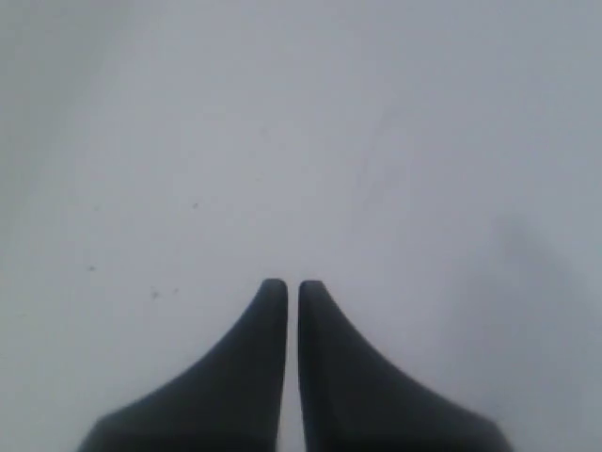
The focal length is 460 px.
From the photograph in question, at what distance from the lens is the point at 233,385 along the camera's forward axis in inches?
2.65

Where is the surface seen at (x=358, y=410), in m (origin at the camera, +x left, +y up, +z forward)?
(-0.008, -0.026, 0.060)

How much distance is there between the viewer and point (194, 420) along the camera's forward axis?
0.181 ft

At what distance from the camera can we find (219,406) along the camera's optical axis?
0.060 m

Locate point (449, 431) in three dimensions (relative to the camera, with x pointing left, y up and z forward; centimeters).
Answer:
(-1.7, -2.6, 5.4)

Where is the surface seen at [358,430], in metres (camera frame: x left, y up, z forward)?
(-0.007, -0.026, 0.053)

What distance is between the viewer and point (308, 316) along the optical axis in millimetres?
96

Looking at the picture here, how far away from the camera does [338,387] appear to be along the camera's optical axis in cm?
6.8

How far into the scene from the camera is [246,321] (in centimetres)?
9.1

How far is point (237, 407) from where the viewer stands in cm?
6.0

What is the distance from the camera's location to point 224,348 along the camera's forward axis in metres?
0.081

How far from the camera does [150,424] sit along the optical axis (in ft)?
0.177
